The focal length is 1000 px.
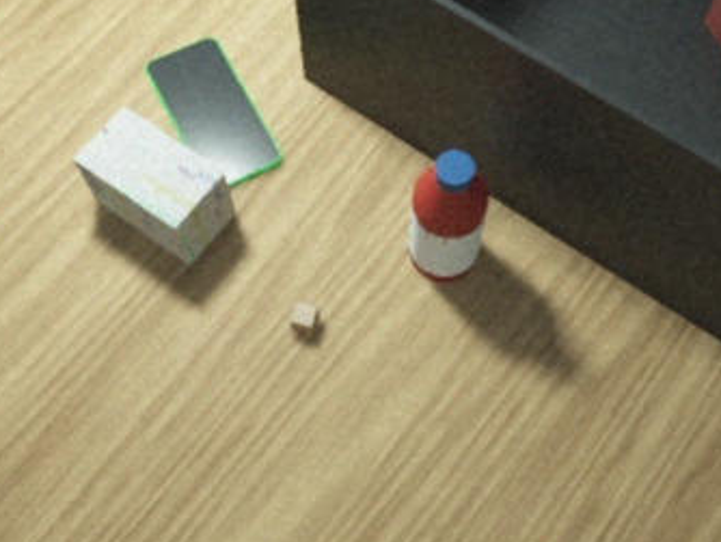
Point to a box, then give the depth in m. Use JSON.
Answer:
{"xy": [156, 184], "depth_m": 0.854}

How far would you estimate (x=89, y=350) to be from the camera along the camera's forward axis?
0.87 metres

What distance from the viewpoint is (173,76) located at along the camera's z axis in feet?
3.21

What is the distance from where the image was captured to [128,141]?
872 mm

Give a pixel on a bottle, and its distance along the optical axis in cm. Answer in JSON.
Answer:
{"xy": [447, 219], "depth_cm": 79.2}

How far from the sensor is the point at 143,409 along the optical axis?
0.85m

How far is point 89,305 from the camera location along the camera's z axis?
89.1cm

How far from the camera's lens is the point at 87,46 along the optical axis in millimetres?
1003
